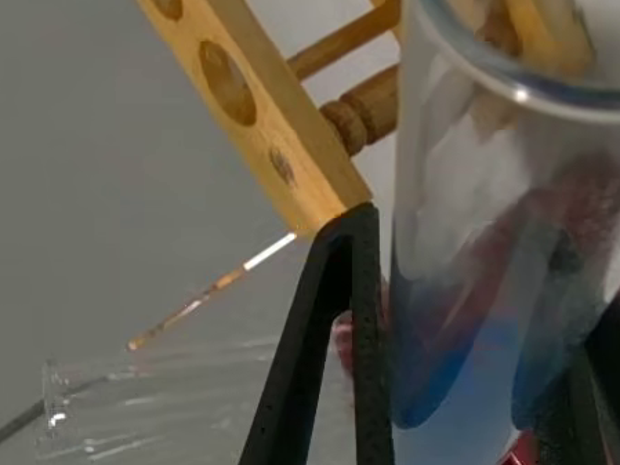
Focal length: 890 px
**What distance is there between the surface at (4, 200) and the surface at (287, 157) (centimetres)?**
Best guess: 22.8 centimetres.

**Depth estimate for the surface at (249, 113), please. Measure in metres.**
Its depth is about 0.222 metres.

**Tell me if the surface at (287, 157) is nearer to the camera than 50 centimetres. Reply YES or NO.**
YES

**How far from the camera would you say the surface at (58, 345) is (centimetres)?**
It's 39.8 centimetres away.

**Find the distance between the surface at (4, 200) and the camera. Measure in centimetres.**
39.9 centimetres or so.

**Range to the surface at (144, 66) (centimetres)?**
42.3 centimetres.

